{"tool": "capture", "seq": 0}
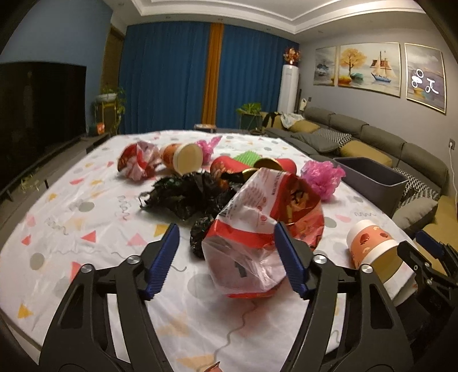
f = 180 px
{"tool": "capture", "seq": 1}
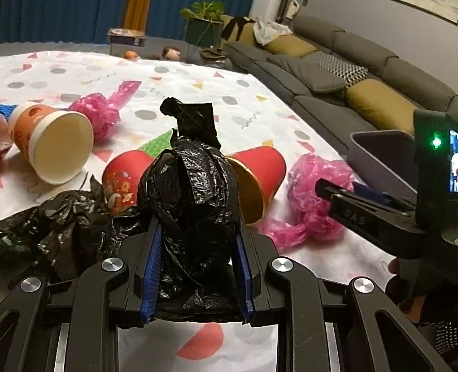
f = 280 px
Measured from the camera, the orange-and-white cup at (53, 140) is 20.4 centimetres away.
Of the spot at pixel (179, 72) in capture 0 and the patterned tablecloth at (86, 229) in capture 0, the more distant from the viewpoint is the spot at pixel (179, 72) in capture 0.
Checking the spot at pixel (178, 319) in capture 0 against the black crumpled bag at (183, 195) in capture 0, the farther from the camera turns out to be the black crumpled bag at (183, 195) in capture 0.
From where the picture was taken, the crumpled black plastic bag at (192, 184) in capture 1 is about 10.0 centimetres away.
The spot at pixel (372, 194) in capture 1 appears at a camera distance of 27.9 centimetres.
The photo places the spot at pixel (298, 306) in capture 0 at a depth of 13.6 centimetres.
